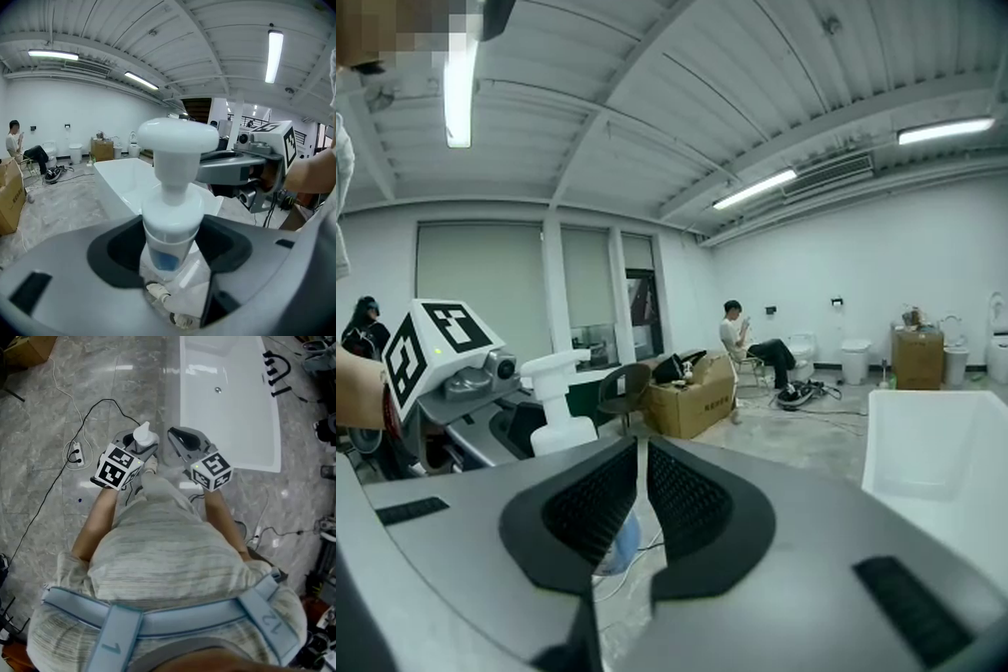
is the bottle at (559, 400) more distant from the lens than pixel (609, 424)
Answer:
no
How far does the camera sit from pixel (734, 231)? Roughly is fine. Tell me briefly.
Answer:
Maybe 3.7 m.
Check: pixel (488, 209) nearer than 0.98 m to camera?
Answer:
no
Identify the one closer to the camera: pixel (717, 378) or pixel (594, 280). Tell me briefly.
Answer:
Pixel (717, 378) is nearer the lens.
Please tell me the depth of pixel (448, 254) as seen from the camera. Roughly is fine. Tell me briefly.
Answer:
I'd estimate 1.6 m.
How far off is pixel (751, 317) from whoever took this picture? Roughly is fine. Tell me briefly.
Answer:
Somewhere near 4.1 m.
how far apart pixel (448, 254) and the bottle at (559, 400)
Roughly is fine. Tell me briefly.
Answer:
Around 3.1 m.
